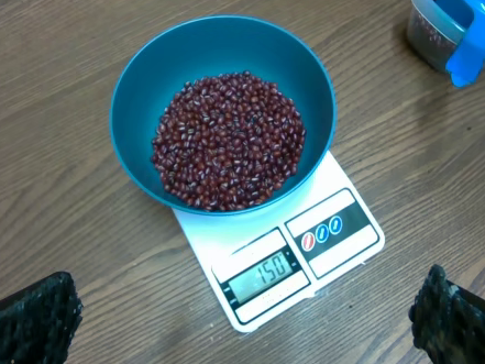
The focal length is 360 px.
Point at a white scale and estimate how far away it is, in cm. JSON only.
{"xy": [277, 250], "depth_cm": 30.8}
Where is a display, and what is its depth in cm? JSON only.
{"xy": [269, 271], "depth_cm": 30.3}
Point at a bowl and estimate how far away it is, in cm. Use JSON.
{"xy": [221, 44], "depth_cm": 31.5}
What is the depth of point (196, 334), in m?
0.30
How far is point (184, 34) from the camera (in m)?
0.30
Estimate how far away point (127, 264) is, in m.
0.32
